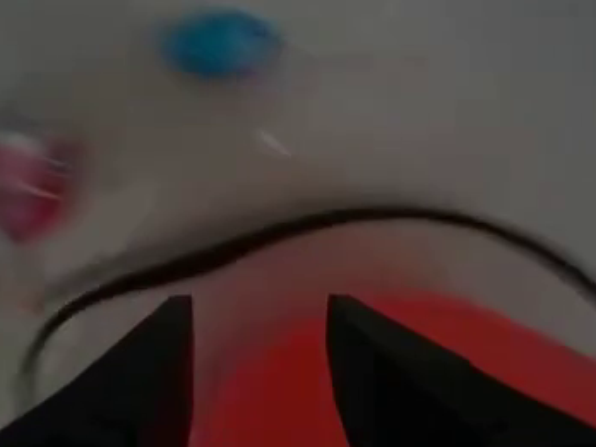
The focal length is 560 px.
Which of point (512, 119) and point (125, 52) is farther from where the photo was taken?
point (512, 119)

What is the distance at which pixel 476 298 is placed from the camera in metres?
0.254

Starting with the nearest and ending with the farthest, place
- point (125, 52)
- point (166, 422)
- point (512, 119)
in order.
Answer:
1. point (166, 422)
2. point (125, 52)
3. point (512, 119)

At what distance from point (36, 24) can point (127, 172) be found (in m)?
0.051

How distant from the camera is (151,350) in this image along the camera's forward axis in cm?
7.5

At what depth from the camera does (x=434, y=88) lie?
8.23 inches

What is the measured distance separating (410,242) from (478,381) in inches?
6.20

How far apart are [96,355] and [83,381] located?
0.137 meters

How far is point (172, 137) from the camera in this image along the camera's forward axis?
17.6 centimetres

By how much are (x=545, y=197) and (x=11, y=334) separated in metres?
0.216

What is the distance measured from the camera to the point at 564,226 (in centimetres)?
25.8

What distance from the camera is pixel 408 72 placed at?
0.203m

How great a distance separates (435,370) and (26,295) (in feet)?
0.476

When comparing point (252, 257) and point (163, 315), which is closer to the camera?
point (163, 315)

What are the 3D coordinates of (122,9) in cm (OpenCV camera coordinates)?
(-5.2, -6.4, 15.8)

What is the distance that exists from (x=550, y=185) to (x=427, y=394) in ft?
0.660

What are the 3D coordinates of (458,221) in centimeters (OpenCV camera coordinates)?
(6.3, -0.1, 23.5)

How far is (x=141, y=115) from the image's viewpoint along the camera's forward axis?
0.558 feet

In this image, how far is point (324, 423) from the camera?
22.8cm

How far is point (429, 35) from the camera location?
20.1cm

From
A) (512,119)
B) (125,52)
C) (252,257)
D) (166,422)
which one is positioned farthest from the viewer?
(512,119)

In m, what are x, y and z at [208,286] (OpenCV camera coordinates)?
(-0.033, 0.023, 0.199)

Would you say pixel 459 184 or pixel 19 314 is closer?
pixel 19 314
